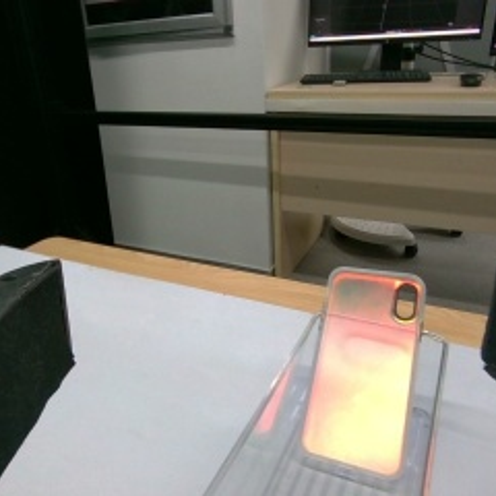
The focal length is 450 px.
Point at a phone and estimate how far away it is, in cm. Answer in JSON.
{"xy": [358, 414], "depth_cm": 31.5}
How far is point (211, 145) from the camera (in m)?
1.653
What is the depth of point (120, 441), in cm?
34.8
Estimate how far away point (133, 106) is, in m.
1.722
